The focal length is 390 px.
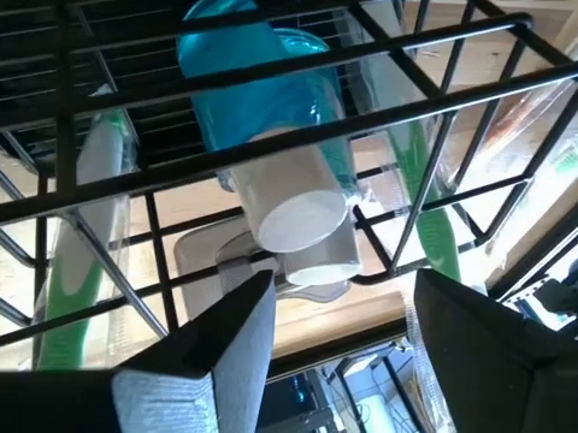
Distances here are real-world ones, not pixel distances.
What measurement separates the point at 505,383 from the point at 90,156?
0.433 feet

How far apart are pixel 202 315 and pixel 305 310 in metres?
0.325

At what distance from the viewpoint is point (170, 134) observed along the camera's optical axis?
0.564ft

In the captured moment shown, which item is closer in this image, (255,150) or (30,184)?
(255,150)

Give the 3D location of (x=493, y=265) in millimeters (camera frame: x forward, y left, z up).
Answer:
(498, -270, -64)

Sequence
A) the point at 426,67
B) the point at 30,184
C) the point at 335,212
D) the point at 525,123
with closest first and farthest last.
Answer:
the point at 335,212 < the point at 30,184 < the point at 426,67 < the point at 525,123

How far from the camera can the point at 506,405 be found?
6.3cm

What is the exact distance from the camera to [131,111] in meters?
0.159

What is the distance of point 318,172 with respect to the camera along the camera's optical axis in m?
0.084

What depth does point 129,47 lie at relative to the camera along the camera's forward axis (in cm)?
13.8

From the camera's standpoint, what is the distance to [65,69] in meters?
0.085

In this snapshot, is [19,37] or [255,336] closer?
[255,336]

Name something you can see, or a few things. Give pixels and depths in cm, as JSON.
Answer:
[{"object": "white cap", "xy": [296, 229], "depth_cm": 8.9}]

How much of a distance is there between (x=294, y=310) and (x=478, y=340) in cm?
32.0

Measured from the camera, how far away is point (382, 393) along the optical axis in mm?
3548

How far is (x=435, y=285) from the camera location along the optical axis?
0.090m

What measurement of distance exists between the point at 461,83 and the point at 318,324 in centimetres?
29.8

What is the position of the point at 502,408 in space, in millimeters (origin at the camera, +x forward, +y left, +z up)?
(64, -37, -33)
